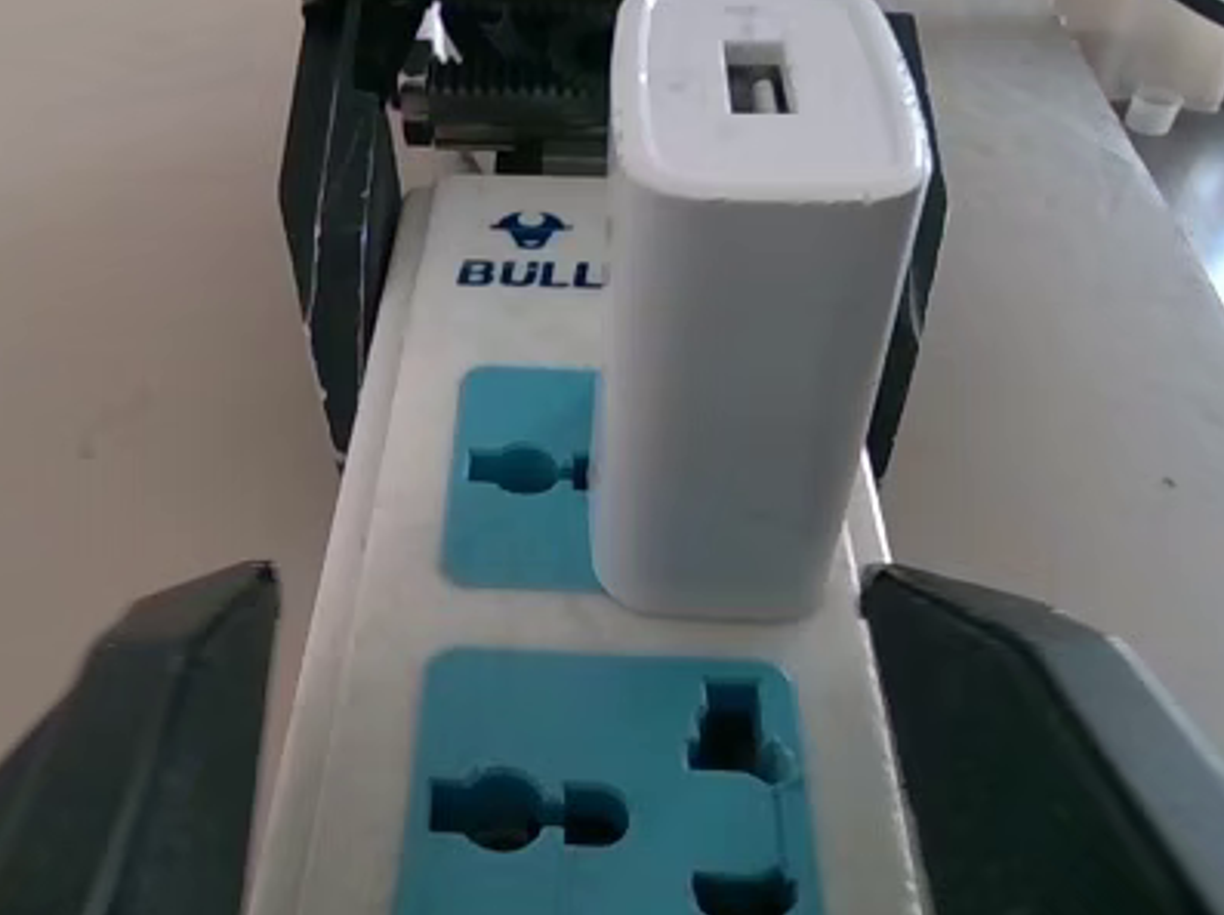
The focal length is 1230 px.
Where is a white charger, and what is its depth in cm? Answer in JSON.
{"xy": [772, 161], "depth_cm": 8.4}
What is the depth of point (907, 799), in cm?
9.8
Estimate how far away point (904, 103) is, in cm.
9.2
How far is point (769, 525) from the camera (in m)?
0.099
